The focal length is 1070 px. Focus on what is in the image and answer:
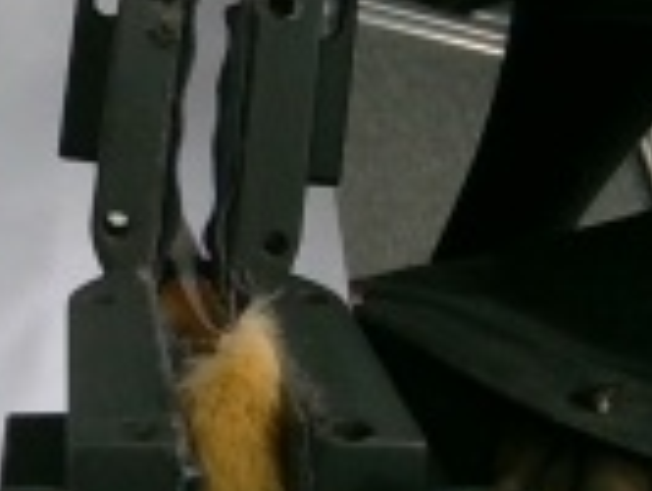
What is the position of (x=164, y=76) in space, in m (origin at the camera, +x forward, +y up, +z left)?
(0.125, 0.020, 0.019)

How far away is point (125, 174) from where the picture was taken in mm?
124

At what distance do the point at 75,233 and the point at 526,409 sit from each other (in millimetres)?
199

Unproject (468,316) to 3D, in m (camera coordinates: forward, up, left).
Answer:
(0.433, -0.028, -0.053)

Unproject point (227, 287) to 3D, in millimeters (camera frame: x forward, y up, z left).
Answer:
(130, -5, 12)

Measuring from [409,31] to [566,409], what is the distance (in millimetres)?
1093

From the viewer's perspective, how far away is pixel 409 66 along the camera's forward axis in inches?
54.27

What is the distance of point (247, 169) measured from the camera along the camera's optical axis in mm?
127

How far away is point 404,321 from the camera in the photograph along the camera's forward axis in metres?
0.42

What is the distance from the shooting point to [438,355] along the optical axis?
40.8cm

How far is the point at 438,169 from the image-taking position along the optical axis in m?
1.29

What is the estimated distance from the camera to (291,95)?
0.417ft

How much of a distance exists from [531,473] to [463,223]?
8.40 inches

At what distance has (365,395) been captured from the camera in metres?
0.09

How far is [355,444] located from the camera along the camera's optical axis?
7.9 cm

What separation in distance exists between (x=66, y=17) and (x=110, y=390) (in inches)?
9.97
